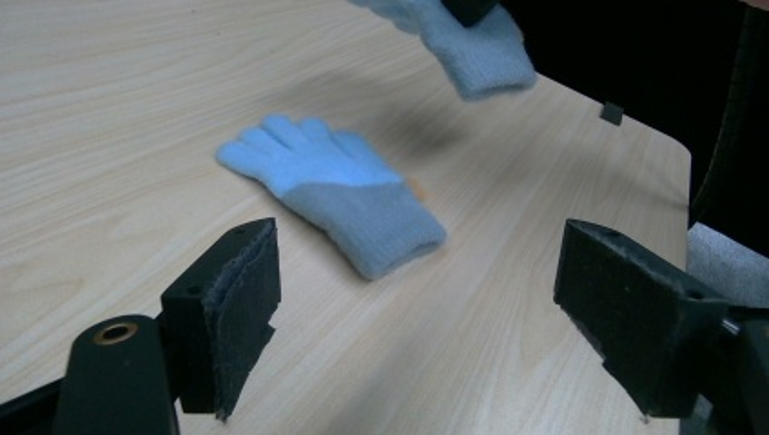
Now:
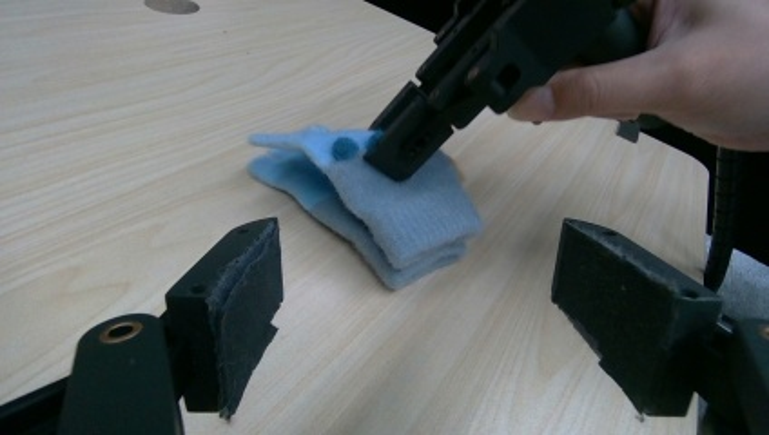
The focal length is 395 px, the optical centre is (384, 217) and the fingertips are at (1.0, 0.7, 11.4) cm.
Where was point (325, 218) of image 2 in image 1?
[297, 207]
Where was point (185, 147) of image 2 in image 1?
[147, 134]
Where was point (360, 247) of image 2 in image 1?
[333, 236]
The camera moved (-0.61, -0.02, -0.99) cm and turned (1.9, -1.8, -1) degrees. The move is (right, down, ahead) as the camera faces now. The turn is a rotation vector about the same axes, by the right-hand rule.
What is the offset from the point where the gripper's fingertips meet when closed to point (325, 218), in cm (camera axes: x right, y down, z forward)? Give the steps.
Match in image 1: (297, 207)
Lens distortion: small
With the camera's turn undone = (297, 207) rotated by (-1.9, 1.8, 1) degrees = (310, 219)
Disparity in x = 310 − 325 = -15 px
Pixels from centre = 310 − 384 = -74 px
Depth = (focal length × move right − pixels from centre × move ahead) ÷ disparity = (395 × (-0.61) − (-74) × (-0.99)) ÷ (-15) = (-240.95 − 73.26) ÷ (-15) = -314.21 ÷ (-15) = 20.9 cm
Right of the camera = (x − centre x) × depth ÷ focal length = (325 − 384) × 20.9 ÷ 395 = -3.1 cm
Down from the camera = (y − centre y) × depth ÷ focal length = (218 − 217) × 20.9 ÷ 395 = 0.1 cm
Offset = (right, down, depth) − fingertips = (-3.1, 0.1, 20.9) − (1.0, 0.7, 11.4) = (-4.1, -0.6, 9.5) cm
Would closing now pinch that exact spot? no
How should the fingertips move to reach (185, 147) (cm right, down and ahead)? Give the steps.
Match in image 1: (147, 134)
Lens distortion: small
With the camera's turn undone = (147, 134) rotated by (-1.9, 1.8, 1) degrees = (166, 145)
Disparity in x = 166 − 185 = -19 px
Pixels from centre = 166 − 384 = -218 px
Depth = (focal length × move right − pixels from centre × move ahead) ÷ disparity = (395 × (-0.61) − (-218) × (-0.99)) ÷ (-19) = (-240.95 − 215.82) ÷ (-19) = -456.77 ÷ (-19) = 24.0 cm
Right of the camera = (x − centre x) × depth ÷ focal length = (185 − 384) × 24.0 ÷ 395 = -12.1 cm
Down from the camera = (y − centre y) × depth ÷ focal length = (147 − 217) × 24.0 ÷ 395 = -4.3 cm
Offset = (right, down, depth) − fingertips = (-12.1, -4.3, 24.0) − (1.0, 0.7, 11.4) = (-13.1, -5.0, 12.6) cm
Would closing now pinch that exact spot? no
